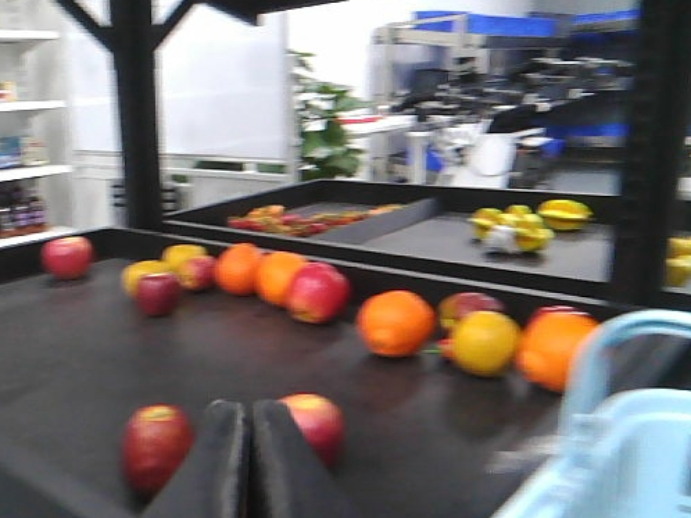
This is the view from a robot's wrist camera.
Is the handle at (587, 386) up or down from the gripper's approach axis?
down

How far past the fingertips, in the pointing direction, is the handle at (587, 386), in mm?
211

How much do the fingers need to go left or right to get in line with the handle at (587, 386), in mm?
right by 180

